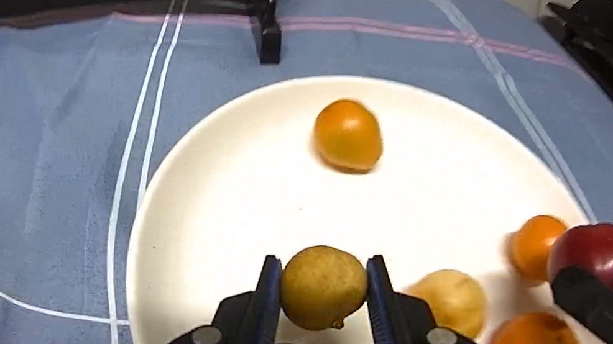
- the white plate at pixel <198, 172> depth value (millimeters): 176
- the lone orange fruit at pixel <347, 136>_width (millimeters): 39
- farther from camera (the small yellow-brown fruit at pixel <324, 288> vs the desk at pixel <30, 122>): desk
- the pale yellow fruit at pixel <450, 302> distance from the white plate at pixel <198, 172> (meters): 0.128
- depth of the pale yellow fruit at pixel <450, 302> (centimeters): 14.2
